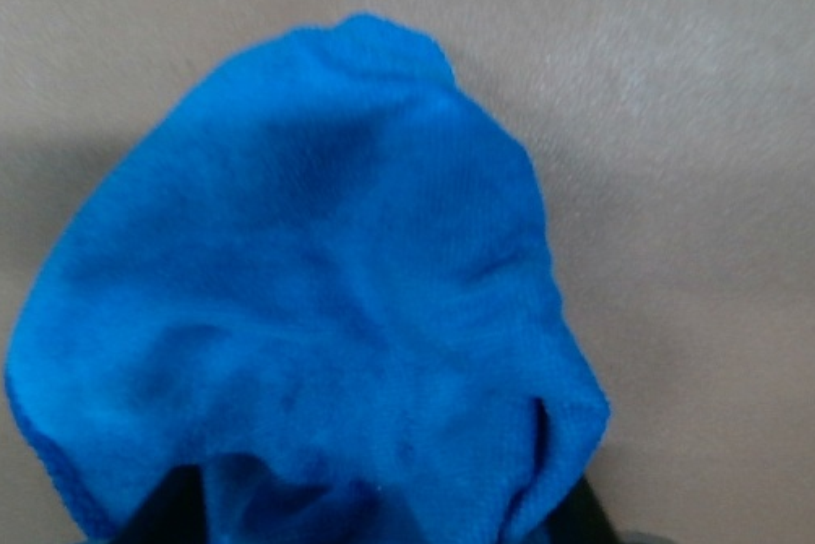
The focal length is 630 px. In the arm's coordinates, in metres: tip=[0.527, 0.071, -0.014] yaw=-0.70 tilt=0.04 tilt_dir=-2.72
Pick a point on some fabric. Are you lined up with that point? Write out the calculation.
Fabric: at (301, 301)
Spot straight below the gripper: (376, 479)
Offset right in the picture ~ -0.012 m
Offset up in the picture ~ 0.055 m
Picture right, in the arm's axes = (cos(yaw), sin(yaw)) = (cos(-0.70), sin(-0.70)) = (0.765, -0.644)
Picture up, in the arm's axes = (-sin(yaw), cos(yaw)) = (0.644, 0.765)
Move = offset right * picture right + offset up * picture up = -0.012 * (0.765, -0.644) + 0.055 * (0.644, 0.765) = (0.026, 0.050) m
Goal = tip + move = (0.527, 0.071) + (0.026, 0.050) = (0.553, 0.121) m
Distance to move = sqrt(0.026**2 + 0.050**2) = 0.056 m
Lined up (within 0.02 m)? 0.056 >= 0.02, so no
